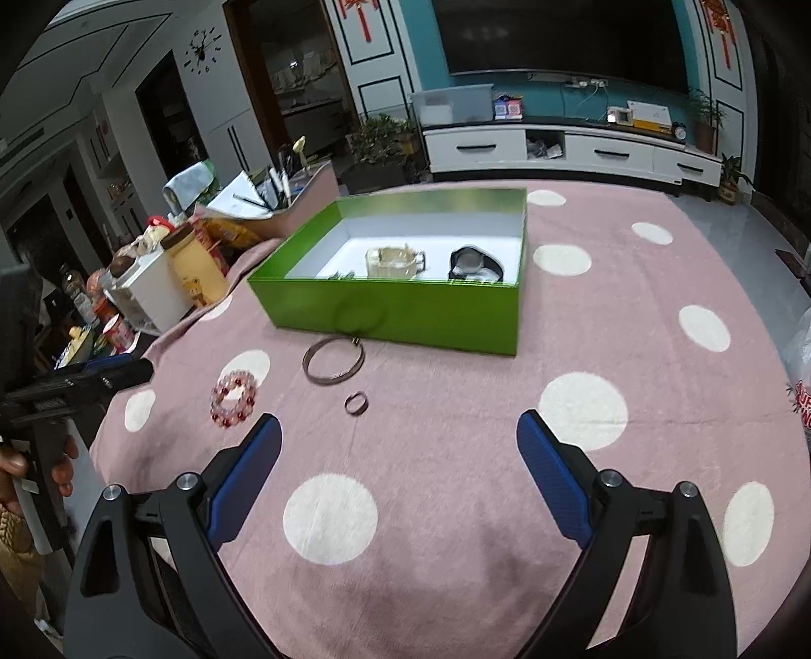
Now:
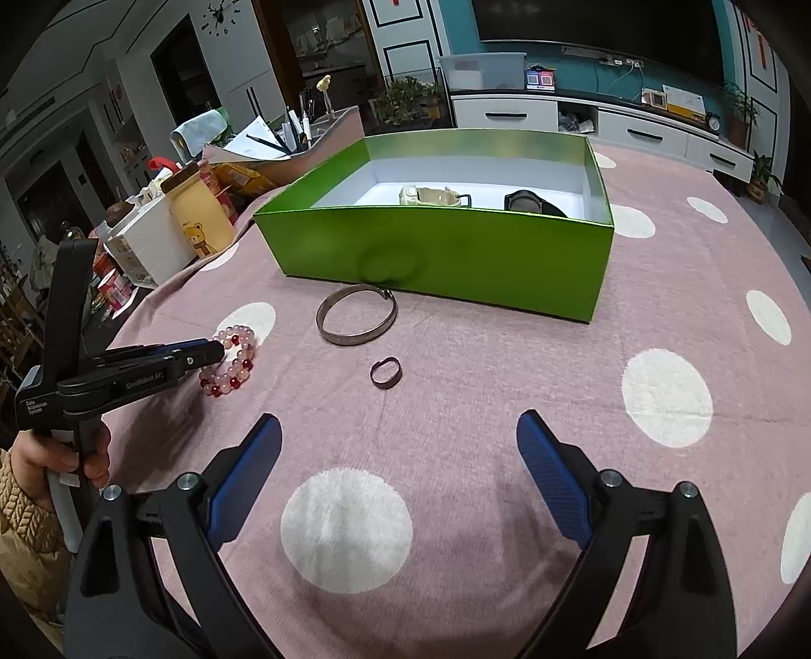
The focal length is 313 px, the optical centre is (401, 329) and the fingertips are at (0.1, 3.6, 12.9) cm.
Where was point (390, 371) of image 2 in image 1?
[359, 402]
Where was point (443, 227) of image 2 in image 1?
[393, 294]
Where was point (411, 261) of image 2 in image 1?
[375, 316]
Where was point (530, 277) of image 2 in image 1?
[463, 326]
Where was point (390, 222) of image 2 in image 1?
[356, 288]
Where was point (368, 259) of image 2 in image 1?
[341, 314]
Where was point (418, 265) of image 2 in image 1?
[380, 319]
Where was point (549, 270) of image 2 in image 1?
[476, 321]
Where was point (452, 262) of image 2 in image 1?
[403, 317]
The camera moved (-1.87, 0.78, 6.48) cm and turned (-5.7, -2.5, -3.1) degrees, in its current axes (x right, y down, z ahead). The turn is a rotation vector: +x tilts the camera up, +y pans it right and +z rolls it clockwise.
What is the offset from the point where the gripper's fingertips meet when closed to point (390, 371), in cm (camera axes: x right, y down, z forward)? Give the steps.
In image 1: (359, 402)
Lens distortion: small
With the camera's turn undone = (359, 402) rotated by (5.7, 2.5, 3.1) degrees = (370, 368)
Shift in x = 370 - 390 = -20 px
Pixels from centre = 370 - 401 = -31 px
Depth = (focal length · move right - pixels from centre · move ahead) / shift = (313 · (-1.87) - (-31) · 6.48) / (-20) = (-585.31 - (-200.88)) / (-20) = -384.43 / (-20) = 19.2 cm
Right of the camera = (x - centre x) · depth / focal length = (390 - 401) · 19.2 / 313 = -0.7 cm
Down from the camera = (y - centre y) · depth / focal length = (371 - 329) · 19.2 / 313 = 2.6 cm
From the fingertips = (right, down, depth) - fingertips = (-0.7, 2.6, 19.2) - (0.1, 3.6, 12.9) = (-0.8, -1.0, 6.3) cm
Between the fingers? no
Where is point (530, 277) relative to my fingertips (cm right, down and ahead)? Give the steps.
In image 1: (463, 326)
Lens distortion: too large to triangulate
Estimated depth ≈ 17.6 cm
Right of the camera ≈ 7.8 cm
Down from the camera ≈ -3.2 cm
From the fingertips = (right, down, depth) - fingertips = (7.8, -3.2, 17.6) - (0.1, 3.6, 12.9) = (7.7, -6.8, 4.7) cm
Between the fingers? no
